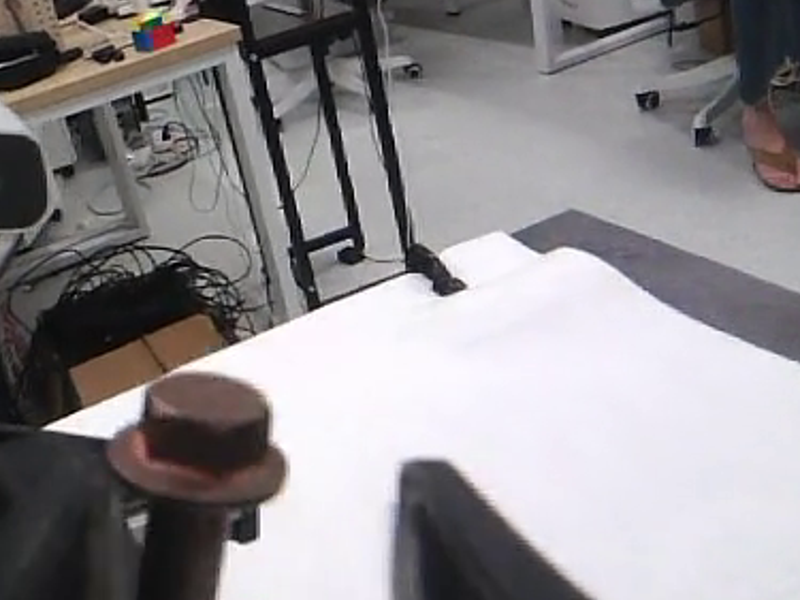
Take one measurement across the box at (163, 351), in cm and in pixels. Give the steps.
Actual span ~ 28.9 cm
Opposite edges: (75, 390), (214, 330)
Span in pixels = sqrt((214 - 75)**2 + (390 - 330)**2) = 151 px
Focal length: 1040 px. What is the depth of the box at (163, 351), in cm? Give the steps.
Depth = focal length * actual span / span in pixels = 1040 * 28.9 / 151 = 199.0 cm
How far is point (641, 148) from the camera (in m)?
2.760
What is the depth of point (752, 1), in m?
2.326
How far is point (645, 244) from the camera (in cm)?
77.1
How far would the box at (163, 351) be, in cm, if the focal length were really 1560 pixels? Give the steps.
Depth = focal length * actual span / span in pixels = 1560 * 28.9 / 151 = 298.6 cm
